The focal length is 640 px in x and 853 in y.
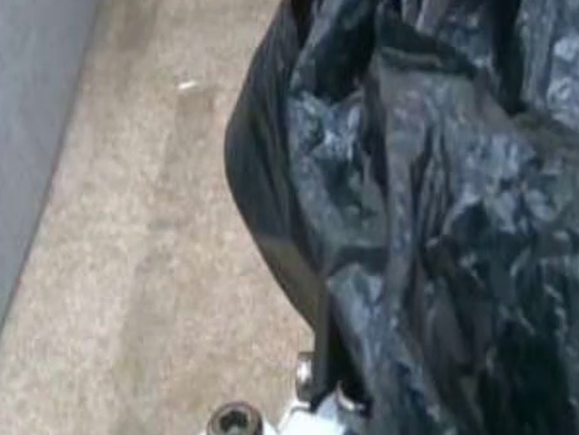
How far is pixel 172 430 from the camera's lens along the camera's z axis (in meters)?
0.563

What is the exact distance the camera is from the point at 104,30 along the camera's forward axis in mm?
924

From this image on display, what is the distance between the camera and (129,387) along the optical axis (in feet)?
1.949

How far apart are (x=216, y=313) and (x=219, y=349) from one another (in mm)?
33

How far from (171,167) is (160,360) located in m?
0.203

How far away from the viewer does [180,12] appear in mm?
926

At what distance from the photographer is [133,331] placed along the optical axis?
0.629 meters

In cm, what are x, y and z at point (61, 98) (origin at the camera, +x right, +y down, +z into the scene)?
(-26.9, -10.6, 80.2)

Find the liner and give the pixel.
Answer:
[479,206]

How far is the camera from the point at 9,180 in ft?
2.218

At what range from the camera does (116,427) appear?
574 millimetres

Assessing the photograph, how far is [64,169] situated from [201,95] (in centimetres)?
17.2

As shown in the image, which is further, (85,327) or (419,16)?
(85,327)

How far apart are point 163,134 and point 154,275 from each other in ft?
0.554

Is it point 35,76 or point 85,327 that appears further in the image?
point 35,76

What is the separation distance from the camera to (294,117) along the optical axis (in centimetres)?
12.4

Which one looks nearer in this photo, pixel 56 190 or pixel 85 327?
pixel 85 327

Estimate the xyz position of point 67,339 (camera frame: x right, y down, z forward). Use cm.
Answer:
(-21.0, 8.8, 63.6)
